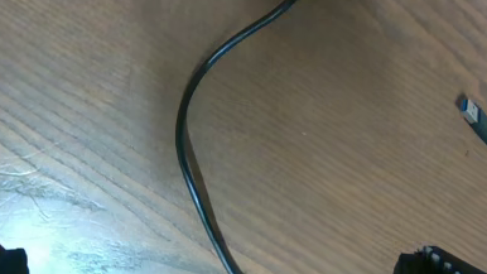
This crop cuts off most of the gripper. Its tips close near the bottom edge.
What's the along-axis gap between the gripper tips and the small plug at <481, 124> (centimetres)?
about 17.9 centimetres
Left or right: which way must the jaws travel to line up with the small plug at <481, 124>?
right
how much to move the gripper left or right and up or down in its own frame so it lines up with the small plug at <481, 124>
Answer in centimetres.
right: 18.3 centimetres, down: 4.9 centimetres
